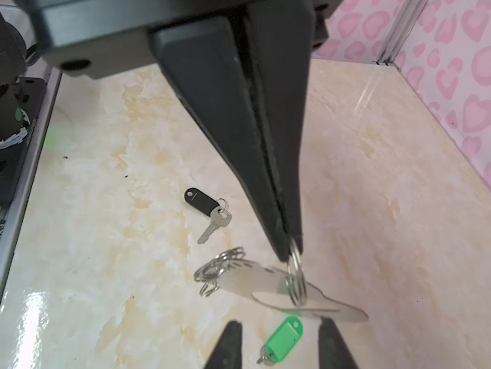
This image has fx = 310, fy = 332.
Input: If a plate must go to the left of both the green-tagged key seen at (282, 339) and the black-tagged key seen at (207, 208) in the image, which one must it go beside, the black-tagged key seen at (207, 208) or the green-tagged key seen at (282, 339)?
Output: The black-tagged key
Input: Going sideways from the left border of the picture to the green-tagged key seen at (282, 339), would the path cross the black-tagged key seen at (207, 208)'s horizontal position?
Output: Yes
